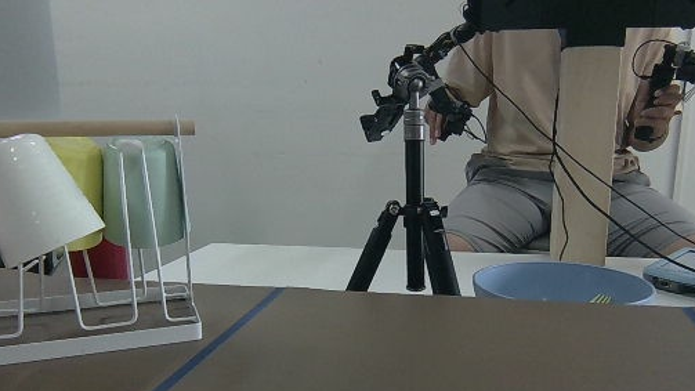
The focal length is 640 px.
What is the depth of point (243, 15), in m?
2.460
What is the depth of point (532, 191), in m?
1.570
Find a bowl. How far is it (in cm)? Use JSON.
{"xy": [549, 279], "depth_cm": 80.6}
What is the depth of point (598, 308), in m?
0.605
